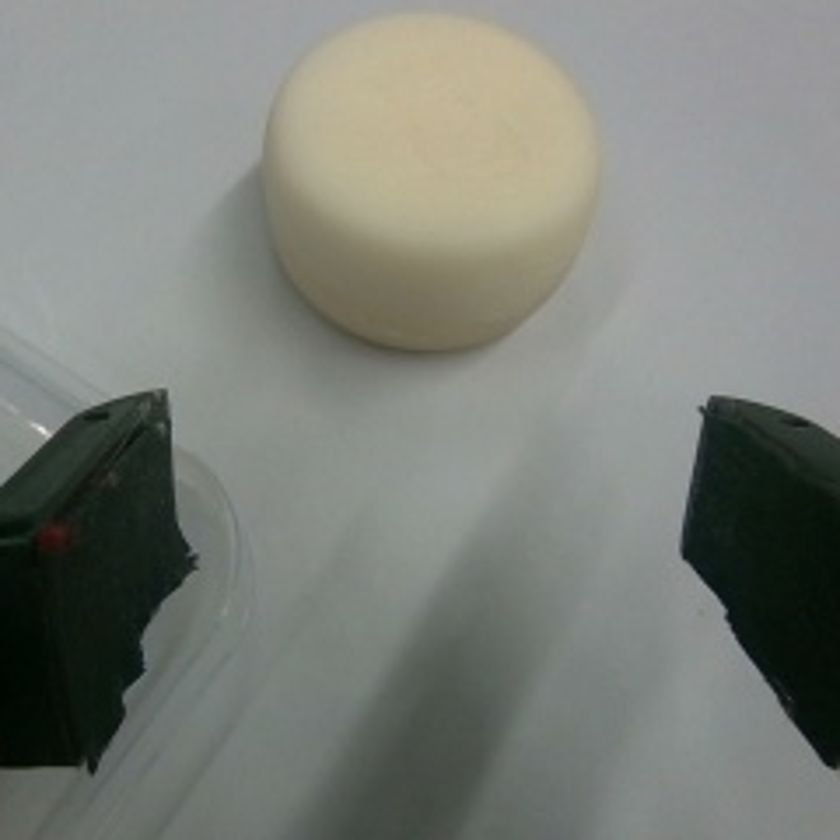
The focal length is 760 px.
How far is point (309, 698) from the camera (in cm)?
13.1
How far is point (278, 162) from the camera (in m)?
0.14
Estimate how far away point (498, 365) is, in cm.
16.0
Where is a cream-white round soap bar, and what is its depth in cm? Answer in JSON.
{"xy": [432, 148], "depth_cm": 13.6}
